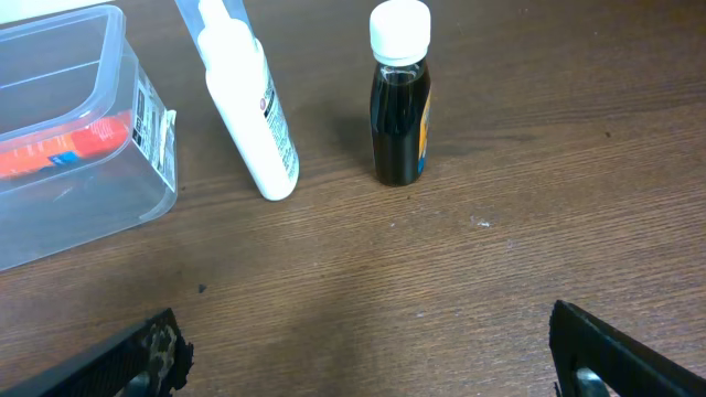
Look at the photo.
In a left-to-right scan of the image, is the white bottle located at 238,78 met after or before the midpoint? Answer: Before.
If one sentence says the white bottle located at 238,78 is not left of centre and another says the white bottle located at 238,78 is not right of centre, which sentence is wrong, the first or the second? Answer: The first.
